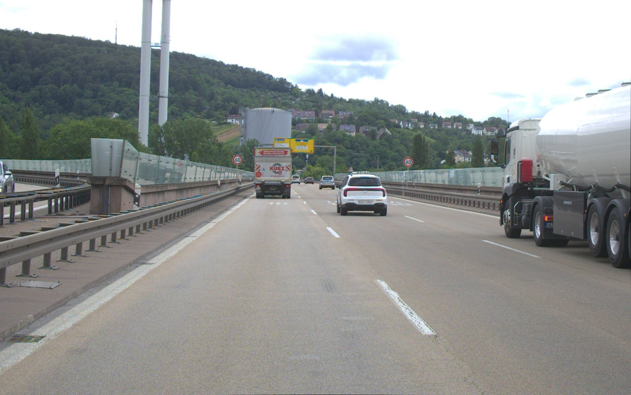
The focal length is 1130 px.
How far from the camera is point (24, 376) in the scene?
852 cm

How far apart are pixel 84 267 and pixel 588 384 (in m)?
10.1

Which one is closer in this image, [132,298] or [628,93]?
[132,298]

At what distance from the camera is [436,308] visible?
13.2 meters

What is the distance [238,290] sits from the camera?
1512 cm

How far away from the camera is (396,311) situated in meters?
12.8

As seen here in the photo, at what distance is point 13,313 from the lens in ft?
38.0

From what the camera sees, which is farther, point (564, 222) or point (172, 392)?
point (564, 222)

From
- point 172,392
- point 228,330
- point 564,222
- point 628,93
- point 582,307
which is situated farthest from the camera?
point 564,222

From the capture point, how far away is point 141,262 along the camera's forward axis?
19180 mm

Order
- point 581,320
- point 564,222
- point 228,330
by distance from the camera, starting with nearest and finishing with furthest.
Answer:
point 228,330 → point 581,320 → point 564,222

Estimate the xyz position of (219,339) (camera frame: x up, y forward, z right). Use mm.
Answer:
(-1371, 10673, -894)

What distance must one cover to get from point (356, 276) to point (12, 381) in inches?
368

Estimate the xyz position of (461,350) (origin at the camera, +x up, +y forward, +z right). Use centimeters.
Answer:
(-137, 988, 130)

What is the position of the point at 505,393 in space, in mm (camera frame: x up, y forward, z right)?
(-1414, 8016, 1367)

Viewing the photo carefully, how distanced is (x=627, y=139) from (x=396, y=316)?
8.82 metres

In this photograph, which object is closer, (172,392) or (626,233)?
(172,392)

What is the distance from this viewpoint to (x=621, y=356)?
9754mm

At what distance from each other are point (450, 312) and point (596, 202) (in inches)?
374

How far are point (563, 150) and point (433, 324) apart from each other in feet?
46.3

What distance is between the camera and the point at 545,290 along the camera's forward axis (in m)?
15.5

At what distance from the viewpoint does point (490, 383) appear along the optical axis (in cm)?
838

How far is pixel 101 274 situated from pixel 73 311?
3.85 meters
